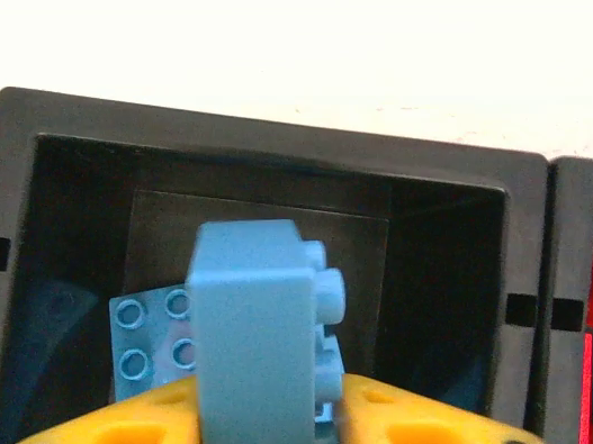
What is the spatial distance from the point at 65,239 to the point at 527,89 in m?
0.181

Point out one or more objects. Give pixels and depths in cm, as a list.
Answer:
- blue lego (254, 332): 6.5 cm

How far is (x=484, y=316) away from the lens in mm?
102

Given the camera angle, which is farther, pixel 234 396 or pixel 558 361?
pixel 558 361

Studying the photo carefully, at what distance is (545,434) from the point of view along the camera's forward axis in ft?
0.316

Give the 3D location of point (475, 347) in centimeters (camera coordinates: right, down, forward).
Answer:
(4.1, 2.9, 10.3)

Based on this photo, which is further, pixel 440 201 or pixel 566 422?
pixel 440 201

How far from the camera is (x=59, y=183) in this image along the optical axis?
3.95 inches

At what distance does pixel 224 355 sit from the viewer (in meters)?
0.066

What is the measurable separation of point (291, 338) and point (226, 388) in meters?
0.013

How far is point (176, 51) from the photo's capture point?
0.171 meters

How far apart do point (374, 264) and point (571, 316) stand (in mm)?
78

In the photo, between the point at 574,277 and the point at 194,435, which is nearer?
the point at 194,435

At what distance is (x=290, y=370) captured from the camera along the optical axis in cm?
6.8

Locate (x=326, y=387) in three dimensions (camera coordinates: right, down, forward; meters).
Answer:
(0.005, 0.028, 0.076)

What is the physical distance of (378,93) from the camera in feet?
0.588

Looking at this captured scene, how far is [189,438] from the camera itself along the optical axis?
2.54 inches

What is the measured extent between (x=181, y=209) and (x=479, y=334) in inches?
4.31
